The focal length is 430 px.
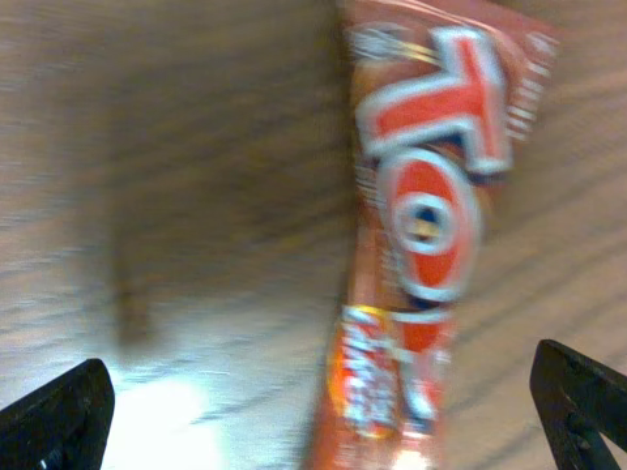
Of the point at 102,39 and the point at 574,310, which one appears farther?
the point at 574,310

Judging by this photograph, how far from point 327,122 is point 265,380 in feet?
0.250

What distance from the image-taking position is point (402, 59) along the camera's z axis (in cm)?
11.1

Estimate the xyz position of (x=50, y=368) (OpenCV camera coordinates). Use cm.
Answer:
(-7.1, 3.6, 11.3)

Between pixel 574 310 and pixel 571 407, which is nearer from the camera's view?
pixel 571 407

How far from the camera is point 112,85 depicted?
107 millimetres

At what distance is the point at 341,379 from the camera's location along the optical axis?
0.127 m

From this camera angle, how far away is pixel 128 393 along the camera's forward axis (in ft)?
0.386

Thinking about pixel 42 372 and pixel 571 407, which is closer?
pixel 571 407

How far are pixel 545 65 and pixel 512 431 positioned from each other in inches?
4.60

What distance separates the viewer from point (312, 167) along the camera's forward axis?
0.119 metres

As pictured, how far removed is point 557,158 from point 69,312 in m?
0.149

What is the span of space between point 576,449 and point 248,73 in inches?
4.43

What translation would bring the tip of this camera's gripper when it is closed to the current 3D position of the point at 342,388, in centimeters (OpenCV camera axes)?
(1.0, 1.2, 3.2)

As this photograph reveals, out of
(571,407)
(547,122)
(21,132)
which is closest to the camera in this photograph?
(571,407)

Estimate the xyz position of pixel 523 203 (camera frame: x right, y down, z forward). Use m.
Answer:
(0.065, -0.010, 0.131)

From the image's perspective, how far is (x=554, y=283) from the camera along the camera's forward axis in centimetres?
13.6

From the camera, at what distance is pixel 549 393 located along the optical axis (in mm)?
87

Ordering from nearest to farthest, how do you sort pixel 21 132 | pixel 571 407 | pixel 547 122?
pixel 571 407, pixel 21 132, pixel 547 122

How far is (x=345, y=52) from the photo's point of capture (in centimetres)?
11.6

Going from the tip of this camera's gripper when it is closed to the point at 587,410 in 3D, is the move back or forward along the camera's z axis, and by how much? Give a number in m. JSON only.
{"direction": "back", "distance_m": 0.019}

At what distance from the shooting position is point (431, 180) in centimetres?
11.1

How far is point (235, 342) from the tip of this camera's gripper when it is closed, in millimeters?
34

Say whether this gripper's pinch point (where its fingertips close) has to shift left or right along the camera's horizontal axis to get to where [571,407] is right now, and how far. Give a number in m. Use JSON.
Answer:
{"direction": "right", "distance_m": 0.050}

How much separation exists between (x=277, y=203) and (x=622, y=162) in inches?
4.37

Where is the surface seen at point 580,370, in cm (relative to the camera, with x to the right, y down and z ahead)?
(4.9, 2.5, 7.8)

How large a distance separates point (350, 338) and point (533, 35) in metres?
0.104
